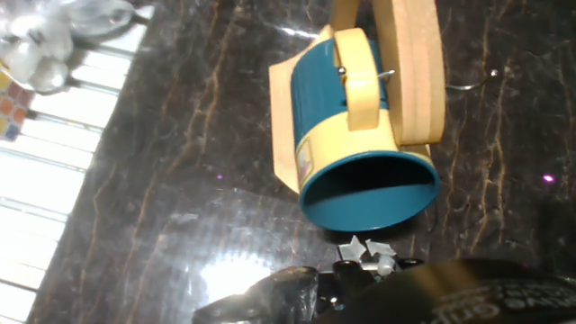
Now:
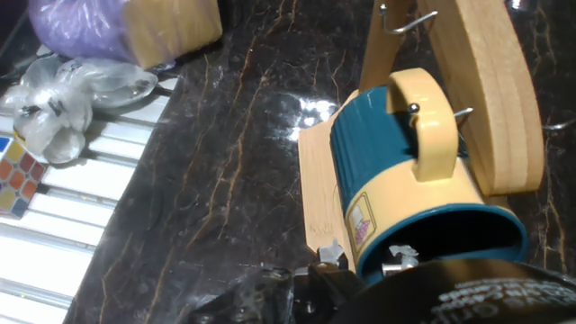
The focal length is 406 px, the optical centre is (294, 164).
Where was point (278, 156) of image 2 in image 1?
[251, 89]
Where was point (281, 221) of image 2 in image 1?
[252, 151]
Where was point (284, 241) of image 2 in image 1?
[255, 170]
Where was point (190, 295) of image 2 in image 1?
[172, 213]
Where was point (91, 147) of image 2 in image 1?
[74, 75]
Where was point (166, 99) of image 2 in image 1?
[144, 28]
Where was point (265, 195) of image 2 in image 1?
[238, 127]
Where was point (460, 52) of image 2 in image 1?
[388, 19]
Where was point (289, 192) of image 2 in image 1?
[260, 124]
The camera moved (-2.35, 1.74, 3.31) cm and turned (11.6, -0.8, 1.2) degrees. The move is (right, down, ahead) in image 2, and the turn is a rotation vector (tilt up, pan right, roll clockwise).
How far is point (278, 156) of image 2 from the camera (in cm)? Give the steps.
Same point in image 1: (251, 89)
Lens distortion: small
Without the rotation = (251, 89) rotated by (-11.6, 0.8, -1.2) degrees = (257, 173)
Parallax in x = 257 - 278 = -21 px
Pixels from centre = 257 - 294 = -37 px
Depth = (focal length * move right - pixels from centre * move ahead) / parallax = (406 * (-2.35) - (-37) * 3.31) / (-21) = (-954.1 - (-122.47)) / (-21) = -831.63 / (-21) = 39.6 cm
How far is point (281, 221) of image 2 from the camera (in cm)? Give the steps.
Same point in image 1: (252, 151)
Lens distortion: small
Without the rotation = (252, 151) rotated by (-11.6, 0.8, -1.2) degrees = (258, 235)
Parallax in x = 258 - 281 = -23 px
Pixels from centre = 258 - 294 = -36 px
Depth = (focal length * move right - pixels from centre * move ahead) / parallax = (406 * (-2.35) - (-36) * 3.31) / (-23) = (-954.1 - (-119.16)) / (-23) = -834.94 / (-23) = 36.3 cm
